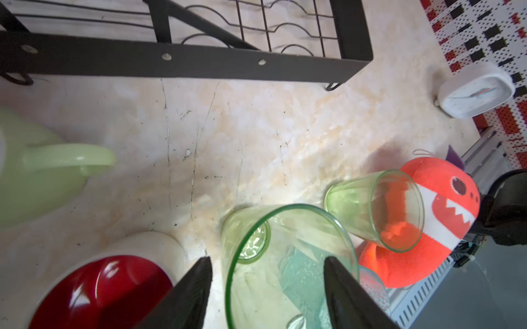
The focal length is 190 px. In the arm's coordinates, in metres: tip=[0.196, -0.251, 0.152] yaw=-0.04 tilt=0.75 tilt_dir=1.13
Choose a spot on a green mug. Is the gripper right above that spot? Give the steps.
Green mug: pixel (46, 168)
Spot straight below the gripper: (227, 231)
Offset right in the picture ≈ -0.120 m
Offset up in the picture ≈ 0.049 m
Picture right, in the arm's axes = (cos(yaw), sin(yaw)) = (cos(-0.04), sin(-0.04)) = (0.999, -0.040)
Picture up, in the arm's axes = (-sin(yaw), cos(yaw)) = (0.040, 0.999)
Move = offset right × picture right + offset up × picture up = -0.120 × (0.999, -0.040) + 0.049 × (0.040, 0.999) = (-0.118, 0.054) m
Goal = tip + move = (0.196, -0.251) + (-0.118, 0.054) = (0.078, -0.197) m
Distance to move = √((-0.118)² + 0.054²) = 0.130 m
Lined up (within 0.02 m)? 0.130 ≥ 0.02, so no
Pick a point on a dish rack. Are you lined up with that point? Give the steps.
Dish rack: pixel (326, 25)
Spot straight below the gripper: (227, 231)
Offset right in the picture ≈ 0.148 m
Offset up in the picture ≈ 0.302 m
Picture right, in the arm's axes = (cos(yaw), sin(yaw)) = (cos(-0.04), sin(-0.04)) = (0.999, -0.040)
Picture up, in the arm's axes = (-sin(yaw), cos(yaw)) = (0.040, 0.999)
Move = offset right × picture right + offset up × picture up = 0.148 × (0.999, -0.040) + 0.302 × (0.040, 0.999) = (0.160, 0.296) m
Goal = tip + move = (0.196, -0.251) + (0.160, 0.296) = (0.356, 0.045) m
Distance to move = √(0.160² + 0.296²) = 0.336 m
Lined up (within 0.02 m)? 0.336 ≥ 0.02, so no
